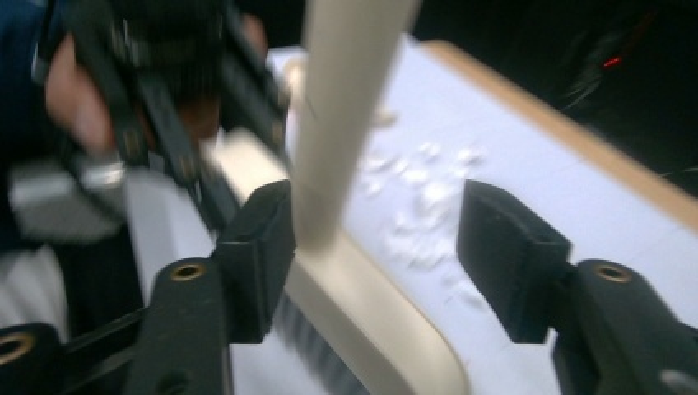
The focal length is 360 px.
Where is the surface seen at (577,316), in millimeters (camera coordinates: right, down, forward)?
(43, 22, 66)

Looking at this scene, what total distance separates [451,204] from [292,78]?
295 millimetres

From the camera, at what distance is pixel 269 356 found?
239 millimetres

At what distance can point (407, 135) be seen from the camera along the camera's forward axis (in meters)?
0.437

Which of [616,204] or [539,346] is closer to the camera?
[539,346]

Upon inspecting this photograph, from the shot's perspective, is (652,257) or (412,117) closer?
(652,257)

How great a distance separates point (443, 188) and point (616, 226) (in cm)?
18.0

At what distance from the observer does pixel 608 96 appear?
5.592ft

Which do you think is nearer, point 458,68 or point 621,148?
point 458,68

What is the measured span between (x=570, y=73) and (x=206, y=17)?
195.1 cm

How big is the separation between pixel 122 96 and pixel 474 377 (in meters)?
0.262

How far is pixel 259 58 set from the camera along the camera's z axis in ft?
0.581

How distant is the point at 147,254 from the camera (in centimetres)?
28.6

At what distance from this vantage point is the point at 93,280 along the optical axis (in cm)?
33.1

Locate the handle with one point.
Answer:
(344, 106)

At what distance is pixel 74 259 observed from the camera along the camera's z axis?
1.128ft

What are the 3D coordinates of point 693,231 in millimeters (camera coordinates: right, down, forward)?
(360, 36, 371)

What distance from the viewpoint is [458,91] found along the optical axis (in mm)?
533
